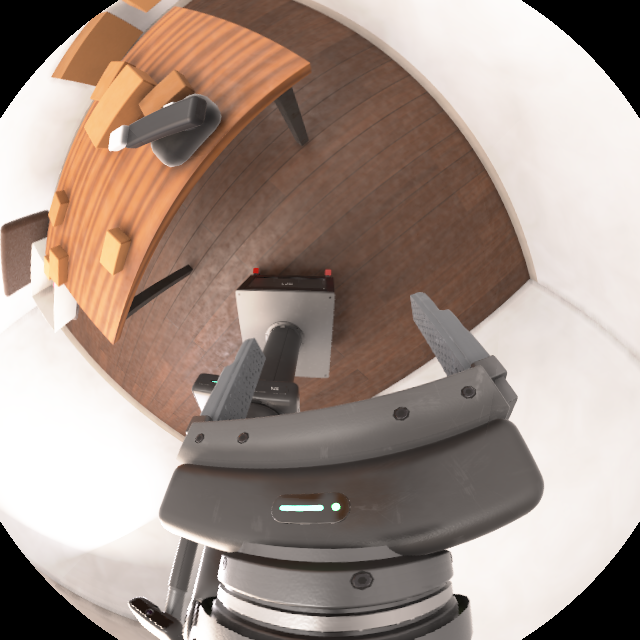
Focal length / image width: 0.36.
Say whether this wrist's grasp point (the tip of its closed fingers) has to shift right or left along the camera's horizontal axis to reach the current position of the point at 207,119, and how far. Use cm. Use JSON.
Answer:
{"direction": "left", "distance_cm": 23.8}

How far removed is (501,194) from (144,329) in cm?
274.9

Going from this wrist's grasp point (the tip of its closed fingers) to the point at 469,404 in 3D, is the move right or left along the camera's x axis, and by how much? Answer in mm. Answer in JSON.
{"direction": "right", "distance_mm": 32}

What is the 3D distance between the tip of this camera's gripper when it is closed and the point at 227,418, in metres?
0.088

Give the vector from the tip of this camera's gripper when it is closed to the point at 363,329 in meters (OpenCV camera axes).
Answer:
(0.267, 0.054, 1.270)

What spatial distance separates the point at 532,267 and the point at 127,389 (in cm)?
404.9

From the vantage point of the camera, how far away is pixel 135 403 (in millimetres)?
1984

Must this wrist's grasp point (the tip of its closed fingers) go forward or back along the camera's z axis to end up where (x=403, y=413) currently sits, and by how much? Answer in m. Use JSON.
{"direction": "back", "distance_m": 0.098}

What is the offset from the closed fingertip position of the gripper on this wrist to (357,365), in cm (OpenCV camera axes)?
(25.5, 31.4, 141.2)

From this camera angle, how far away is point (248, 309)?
3.427 ft

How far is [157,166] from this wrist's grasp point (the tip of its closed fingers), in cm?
62.4

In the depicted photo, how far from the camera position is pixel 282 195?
105.4cm

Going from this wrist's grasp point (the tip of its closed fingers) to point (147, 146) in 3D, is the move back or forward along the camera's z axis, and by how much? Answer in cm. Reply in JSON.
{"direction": "forward", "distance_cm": 19.4}

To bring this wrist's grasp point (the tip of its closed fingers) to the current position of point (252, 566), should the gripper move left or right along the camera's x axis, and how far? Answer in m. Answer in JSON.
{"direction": "left", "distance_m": 0.022}

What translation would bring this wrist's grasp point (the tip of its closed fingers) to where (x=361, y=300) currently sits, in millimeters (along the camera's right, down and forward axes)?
(237, -122, 1175)

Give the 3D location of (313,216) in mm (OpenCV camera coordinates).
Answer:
(-34, -541, 1107)

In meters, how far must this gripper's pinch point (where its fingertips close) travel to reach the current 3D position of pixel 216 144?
0.521

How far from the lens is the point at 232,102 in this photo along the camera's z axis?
1.047 feet

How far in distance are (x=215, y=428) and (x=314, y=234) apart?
3.904ft

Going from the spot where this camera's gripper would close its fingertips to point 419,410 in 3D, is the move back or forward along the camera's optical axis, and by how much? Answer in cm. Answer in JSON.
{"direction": "back", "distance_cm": 9.9}
